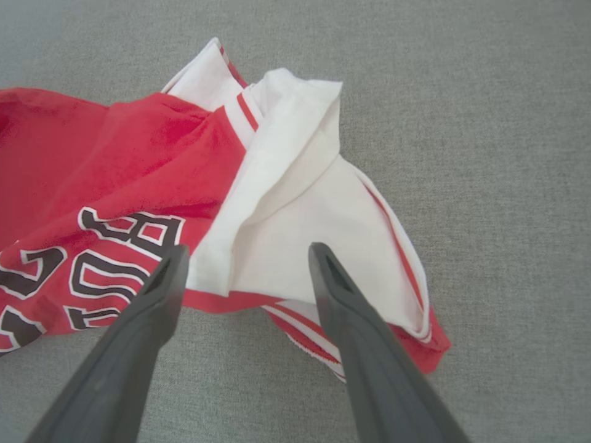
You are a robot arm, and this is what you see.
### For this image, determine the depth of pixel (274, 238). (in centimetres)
Estimated at 13.6 cm.

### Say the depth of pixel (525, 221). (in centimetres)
About 15.8 cm.

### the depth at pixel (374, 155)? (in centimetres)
Maybe 17.4 cm.

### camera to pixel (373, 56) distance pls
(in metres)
0.196 m from the camera.

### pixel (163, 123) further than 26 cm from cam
no

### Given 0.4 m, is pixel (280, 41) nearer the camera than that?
yes

